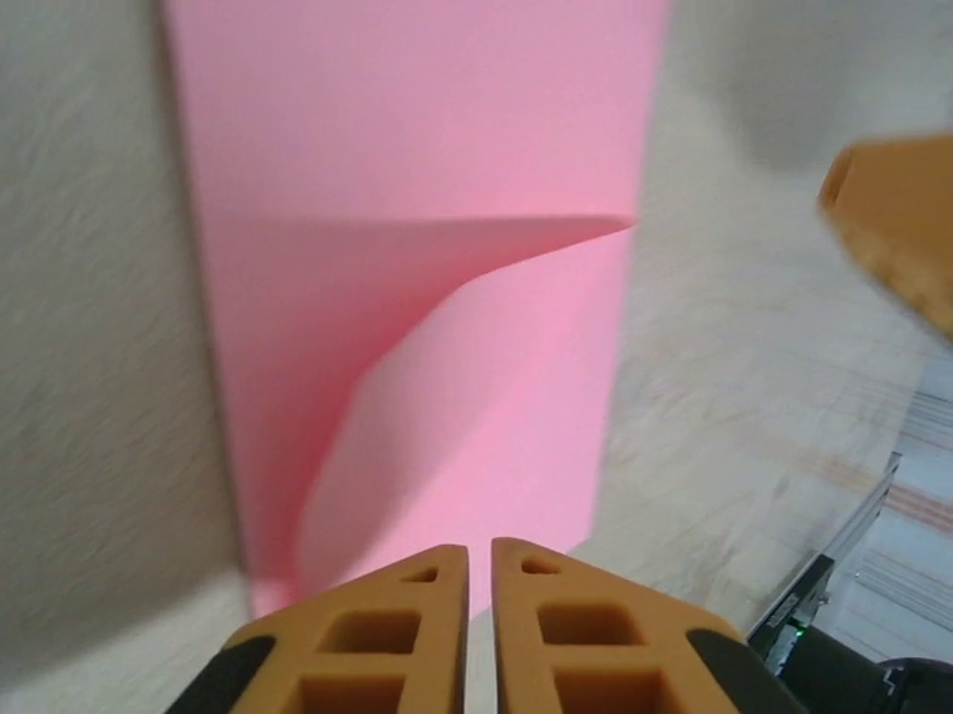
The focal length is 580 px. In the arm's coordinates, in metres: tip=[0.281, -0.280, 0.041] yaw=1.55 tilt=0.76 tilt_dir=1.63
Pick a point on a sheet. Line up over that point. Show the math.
Sheet: pixel (448, 432)
Where the gripper would land: (385, 496)
Error right in the picture ≈ 0.016 m
Error up in the picture ≈ 0.008 m
Picture right, in the arm's axes = (cos(yaw), sin(yaw)) = (cos(1.55), sin(1.55)) = (0.021, 1.000)
Picture up, in the arm's axes = (-sin(yaw), cos(yaw)) = (-1.000, 0.021)
Move = error right × picture right + error up × picture up = 0.016 × (0.021, 1.000) + 0.008 × (-1.000, 0.021) = (-0.008, 0.016) m
Goal = tip + move = (0.281, -0.280) + (-0.008, 0.016) = (0.273, -0.264) m
Distance to move = √((-0.008)² + 0.016²) = 0.018 m
Lined up to begin with (within 0.02 m)? 0.018 < 0.02, so yes
